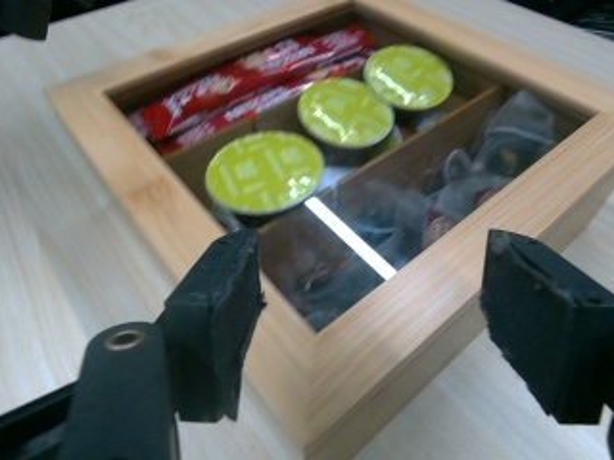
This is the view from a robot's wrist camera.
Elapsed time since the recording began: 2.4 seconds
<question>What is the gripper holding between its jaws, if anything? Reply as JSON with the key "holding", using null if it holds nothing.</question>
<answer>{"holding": null}</answer>
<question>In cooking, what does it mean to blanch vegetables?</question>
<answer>Boil them briefly, then cool them quickly</answer>
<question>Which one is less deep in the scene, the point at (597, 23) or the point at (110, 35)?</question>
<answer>The point at (110, 35)</answer>
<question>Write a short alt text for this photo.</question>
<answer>Open black gripper jaws near the corner of a wooden box with a clear lid.</answer>
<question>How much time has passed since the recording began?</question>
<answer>2.4 seconds</answer>
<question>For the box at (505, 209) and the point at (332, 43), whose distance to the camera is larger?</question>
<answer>The point at (332, 43)</answer>
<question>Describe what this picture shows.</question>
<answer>A wooden box with a see-through top sits on a pale wood-look surface, with red packets, green-topped round containers and small translucent bags in its compartments, and dark gripper jaws in the foreground.</answer>
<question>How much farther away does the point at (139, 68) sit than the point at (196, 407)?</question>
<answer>About 17.0 cm</answer>
